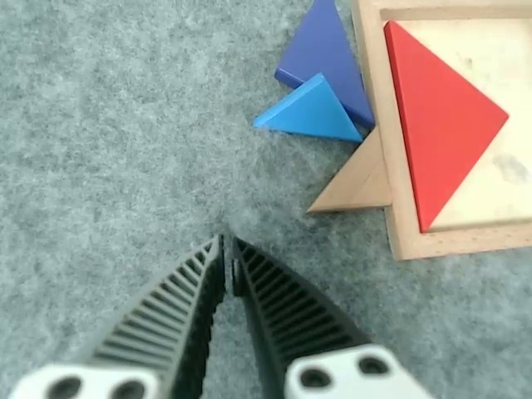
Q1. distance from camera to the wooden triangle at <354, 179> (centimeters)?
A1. roughly 15.3 cm

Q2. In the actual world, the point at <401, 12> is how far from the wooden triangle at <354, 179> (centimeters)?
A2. roughly 8.2 cm

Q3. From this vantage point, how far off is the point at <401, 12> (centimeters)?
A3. roughly 17.1 cm

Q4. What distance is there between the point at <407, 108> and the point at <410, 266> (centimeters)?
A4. roughly 6.6 cm

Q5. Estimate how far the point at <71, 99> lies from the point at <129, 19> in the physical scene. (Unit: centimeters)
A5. roughly 4.3 cm

